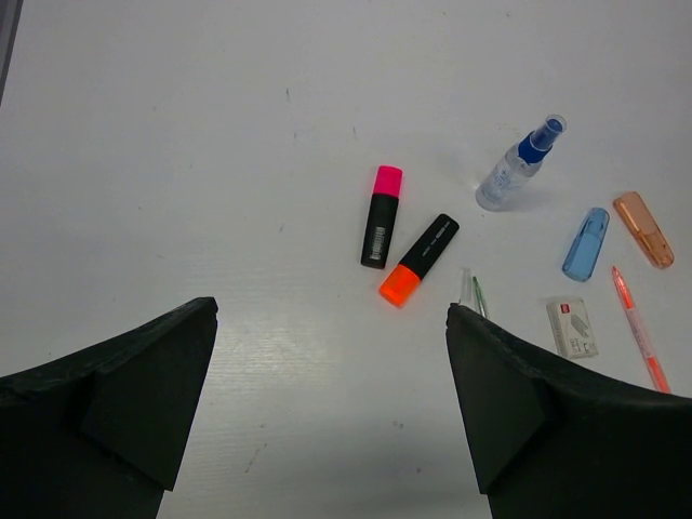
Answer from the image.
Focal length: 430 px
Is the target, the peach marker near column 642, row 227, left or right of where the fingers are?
right
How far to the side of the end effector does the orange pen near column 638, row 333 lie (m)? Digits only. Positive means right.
+0.289
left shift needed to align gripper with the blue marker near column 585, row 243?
No.
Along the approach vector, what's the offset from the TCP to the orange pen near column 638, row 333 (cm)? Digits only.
12.7
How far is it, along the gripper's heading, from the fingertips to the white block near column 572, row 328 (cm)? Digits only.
12.2
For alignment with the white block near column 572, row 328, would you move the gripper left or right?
right
